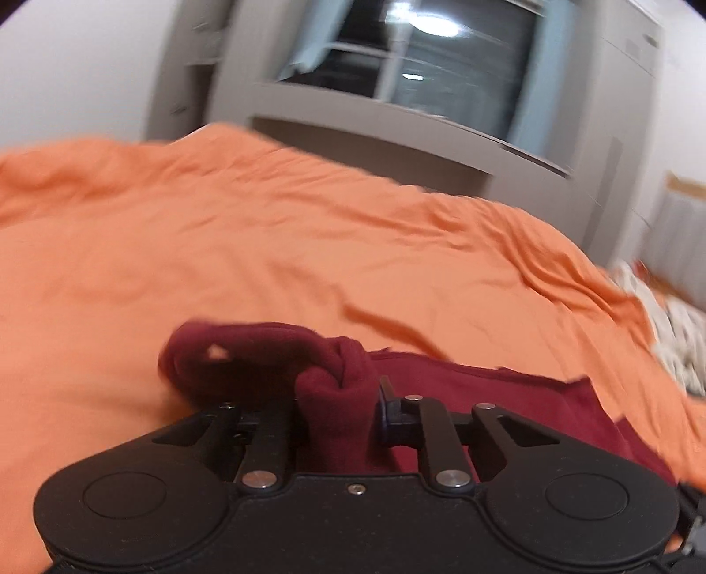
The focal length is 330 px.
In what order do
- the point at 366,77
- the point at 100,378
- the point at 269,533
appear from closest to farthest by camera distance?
1. the point at 269,533
2. the point at 100,378
3. the point at 366,77

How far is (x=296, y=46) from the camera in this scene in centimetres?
165.0

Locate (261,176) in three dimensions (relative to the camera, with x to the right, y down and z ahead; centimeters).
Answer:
(-30.3, -40.1, 95.7)

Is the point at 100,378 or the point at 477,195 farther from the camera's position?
the point at 477,195

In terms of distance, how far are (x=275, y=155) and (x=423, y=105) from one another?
171.0cm

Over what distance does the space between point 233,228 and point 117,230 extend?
8.81 inches

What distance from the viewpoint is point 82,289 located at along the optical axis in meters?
0.276

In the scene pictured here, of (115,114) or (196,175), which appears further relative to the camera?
(115,114)

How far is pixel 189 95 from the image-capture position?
1579 millimetres

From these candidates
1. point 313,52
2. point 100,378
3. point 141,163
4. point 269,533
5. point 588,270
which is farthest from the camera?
point 313,52

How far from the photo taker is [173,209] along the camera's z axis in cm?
55.8

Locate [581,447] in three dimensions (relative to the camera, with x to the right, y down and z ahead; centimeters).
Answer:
(5.5, 3.6, 6.2)

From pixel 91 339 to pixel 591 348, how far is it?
700 millimetres

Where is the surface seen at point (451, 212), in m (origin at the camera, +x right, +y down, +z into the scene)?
(0.254, -0.247, 0.849)

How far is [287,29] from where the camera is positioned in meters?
1.445

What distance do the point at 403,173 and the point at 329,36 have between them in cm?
108.0

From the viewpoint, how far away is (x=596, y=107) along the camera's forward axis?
4.255ft

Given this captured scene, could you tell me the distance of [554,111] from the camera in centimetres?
170.5

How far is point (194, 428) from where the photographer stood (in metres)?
0.081

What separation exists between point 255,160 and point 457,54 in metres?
2.099

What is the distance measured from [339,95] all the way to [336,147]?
1.103 ft

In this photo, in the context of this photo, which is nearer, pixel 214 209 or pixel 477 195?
pixel 214 209

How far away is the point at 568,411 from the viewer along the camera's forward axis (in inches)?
11.94
